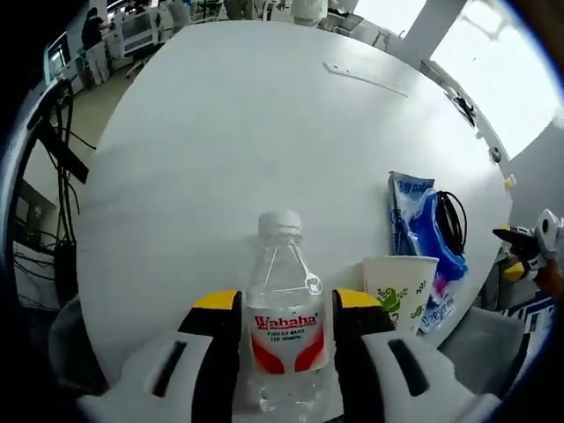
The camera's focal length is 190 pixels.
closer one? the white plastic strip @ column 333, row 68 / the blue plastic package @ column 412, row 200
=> The blue plastic package.
